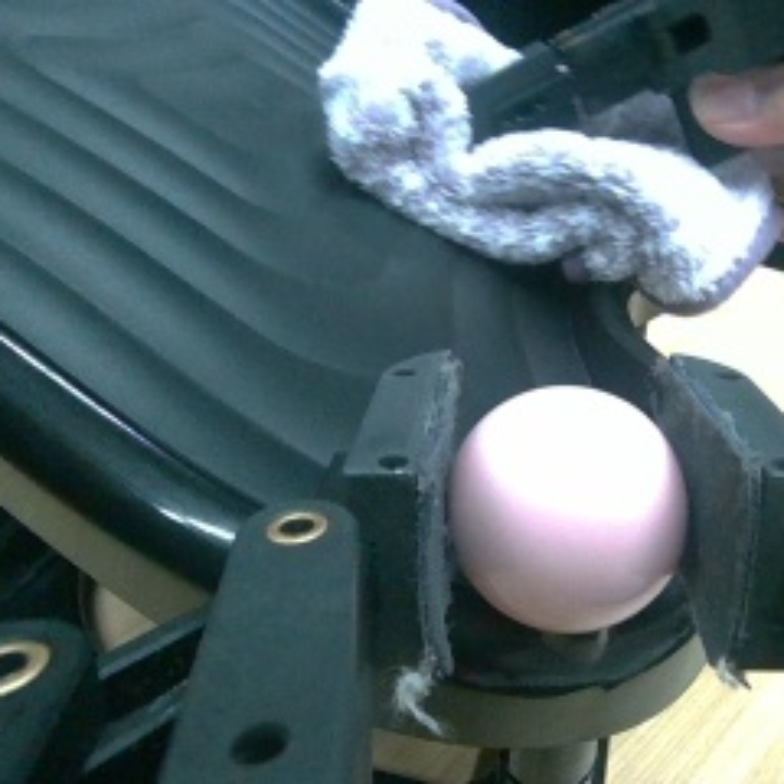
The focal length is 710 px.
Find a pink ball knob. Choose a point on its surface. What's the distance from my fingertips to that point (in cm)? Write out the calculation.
Where the fingertips would meet: pixel (558, 433), depth ≈ 11.2 cm
Pink ball knob: pixel (570, 504), depth ≈ 8.5 cm
Forward = object depth - fingertip depth = 8.5 - 11.2 = -2.7 cm
Right of the fingertips ≈ -0.1 cm
Down from the fingertips ≈ 0.7 cm
Straight-line distance = √(forward² + right² + down²) = √((-2.7)² + (-0.1)² + 0.7²) = 2.8 cm
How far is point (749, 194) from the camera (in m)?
0.210
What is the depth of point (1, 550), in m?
0.243
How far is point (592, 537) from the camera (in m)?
0.084
